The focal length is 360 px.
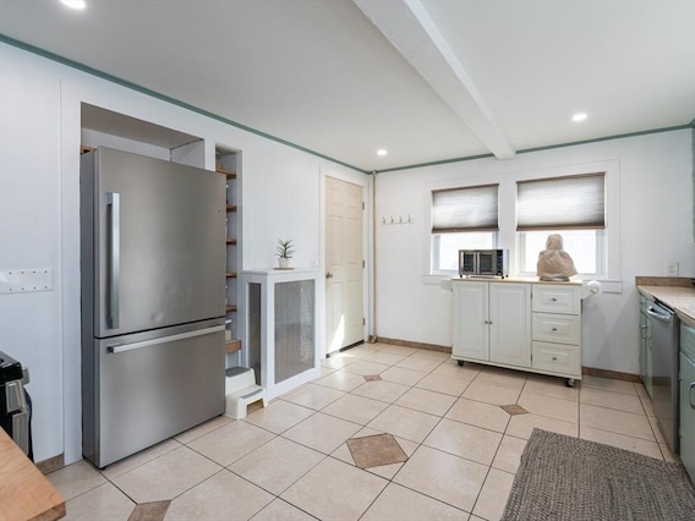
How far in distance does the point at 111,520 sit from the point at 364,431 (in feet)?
4.72

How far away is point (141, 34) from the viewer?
6.18ft

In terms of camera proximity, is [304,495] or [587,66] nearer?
[304,495]

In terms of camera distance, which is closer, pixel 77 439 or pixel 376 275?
pixel 77 439

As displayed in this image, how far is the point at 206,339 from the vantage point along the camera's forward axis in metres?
2.53

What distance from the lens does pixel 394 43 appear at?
70.7 inches

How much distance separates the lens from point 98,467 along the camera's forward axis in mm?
2043

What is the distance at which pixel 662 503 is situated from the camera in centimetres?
171

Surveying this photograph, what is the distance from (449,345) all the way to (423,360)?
0.46 metres

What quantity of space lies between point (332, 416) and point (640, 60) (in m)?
3.03

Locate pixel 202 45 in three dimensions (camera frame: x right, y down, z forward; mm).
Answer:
(-793, -1175, 1977)

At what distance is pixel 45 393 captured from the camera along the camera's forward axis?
2.05 m

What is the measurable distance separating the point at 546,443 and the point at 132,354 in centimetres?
261

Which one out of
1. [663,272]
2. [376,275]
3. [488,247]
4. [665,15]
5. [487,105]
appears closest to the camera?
[665,15]

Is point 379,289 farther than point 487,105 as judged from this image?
Yes

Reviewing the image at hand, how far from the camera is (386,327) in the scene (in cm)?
479

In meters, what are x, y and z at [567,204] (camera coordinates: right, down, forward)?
(2.25, -0.57, 3.63)

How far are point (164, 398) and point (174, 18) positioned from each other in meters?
2.14

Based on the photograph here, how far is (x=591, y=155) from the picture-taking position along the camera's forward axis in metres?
3.47

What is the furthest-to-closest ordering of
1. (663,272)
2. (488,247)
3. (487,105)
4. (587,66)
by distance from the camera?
(488,247), (663,272), (487,105), (587,66)

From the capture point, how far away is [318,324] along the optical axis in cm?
350

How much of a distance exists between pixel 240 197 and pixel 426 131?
1802 mm

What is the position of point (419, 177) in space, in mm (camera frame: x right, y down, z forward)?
(904, -1037, 4500)
